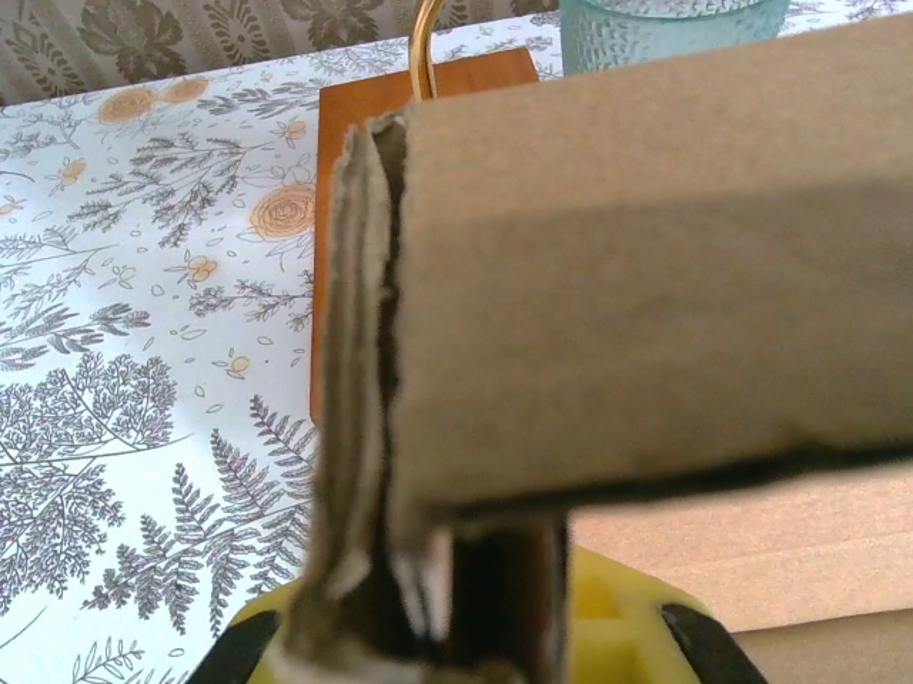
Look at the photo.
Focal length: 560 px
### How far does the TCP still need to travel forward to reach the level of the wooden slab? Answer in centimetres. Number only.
25.7

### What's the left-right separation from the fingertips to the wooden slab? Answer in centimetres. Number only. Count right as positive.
-6.1

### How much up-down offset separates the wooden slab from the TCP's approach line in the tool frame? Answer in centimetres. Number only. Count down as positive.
-5.8

